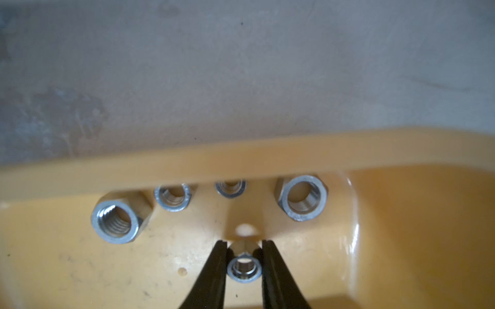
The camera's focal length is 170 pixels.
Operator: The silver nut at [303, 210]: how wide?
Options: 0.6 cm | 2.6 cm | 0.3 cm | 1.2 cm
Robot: 2.6 cm
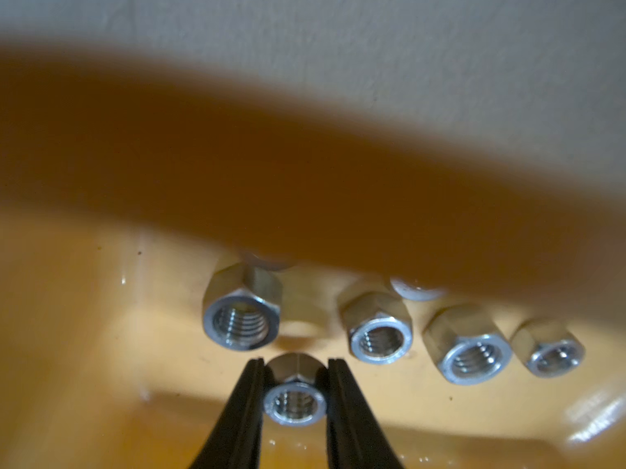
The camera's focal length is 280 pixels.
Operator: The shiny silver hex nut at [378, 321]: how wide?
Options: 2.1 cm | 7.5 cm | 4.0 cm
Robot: 2.1 cm
